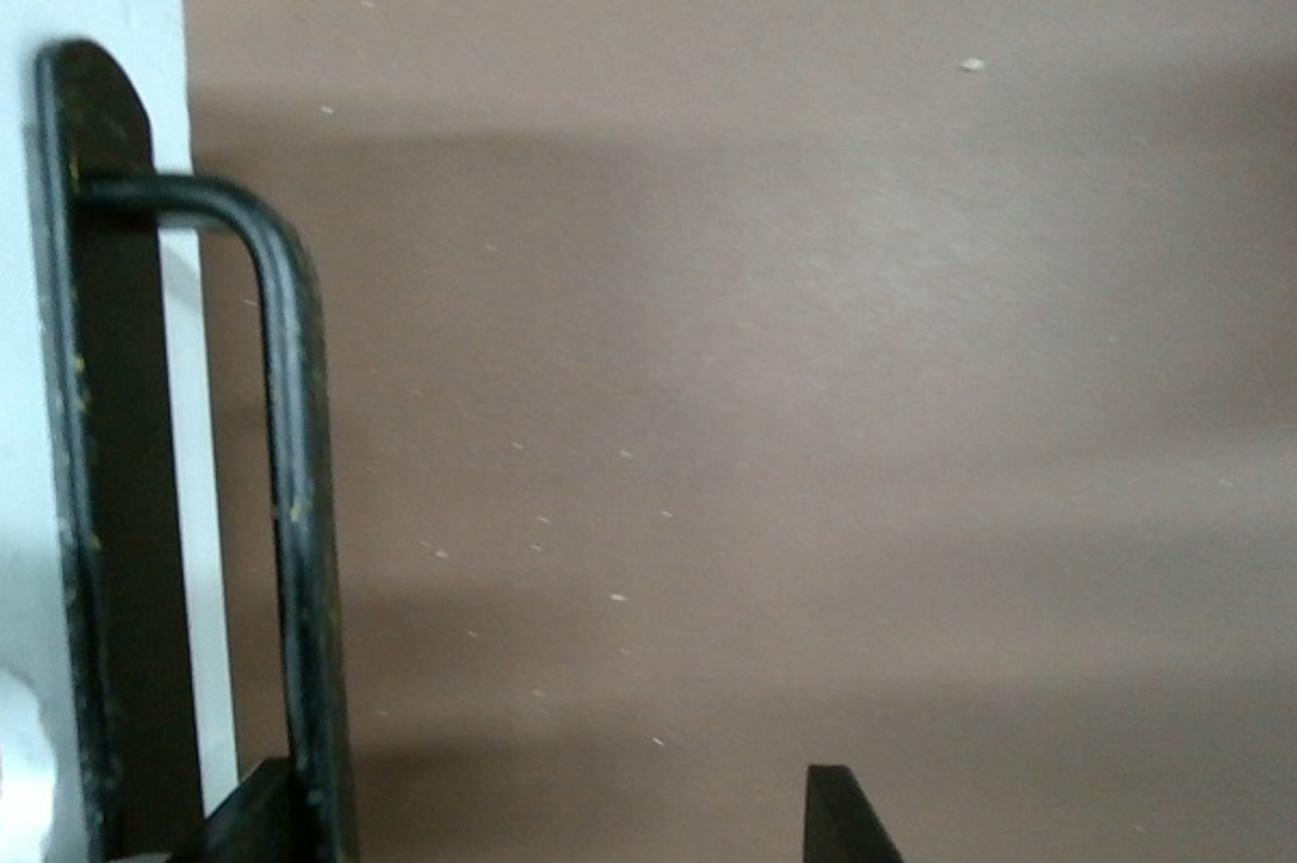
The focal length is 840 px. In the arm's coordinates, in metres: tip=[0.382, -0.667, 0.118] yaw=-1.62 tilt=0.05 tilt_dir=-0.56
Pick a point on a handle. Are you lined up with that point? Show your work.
Handle: pixel (301, 574)
Where the gripper would land: (574, 661)
Error right in the image: about -0.038 m
Error up in the image: about 0.052 m
Image right, in the arm's axes = (cos(yaw), sin(yaw)) = (cos(-1.62), sin(-1.62)) = (-0.049, -0.999)
Image up, in the arm's axes = (-sin(yaw), cos(yaw)) = (0.999, -0.049)
Move = error right * image right + error up * image up = -0.038 * (-0.049, -0.999) + 0.052 * (0.999, -0.049) = (0.054, 0.035) m
Goal = tip + move = (0.382, -0.667) + (0.054, 0.035) = (0.436, -0.632) m
Distance to move = sqrt(0.054^2 + 0.035^2) = 0.064 m
Lined up (within 0.02 m)? 0.064 >= 0.02, so no
